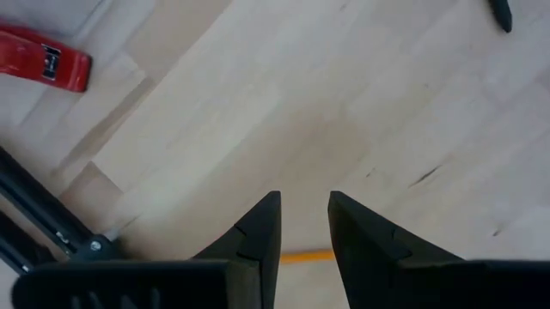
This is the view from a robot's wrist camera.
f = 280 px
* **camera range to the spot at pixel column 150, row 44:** 26 cm
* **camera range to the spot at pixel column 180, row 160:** 27 cm
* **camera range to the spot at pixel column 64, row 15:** 26 cm
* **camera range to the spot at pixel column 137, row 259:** 29 cm
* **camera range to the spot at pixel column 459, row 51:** 24 cm
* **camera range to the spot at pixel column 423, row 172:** 26 cm
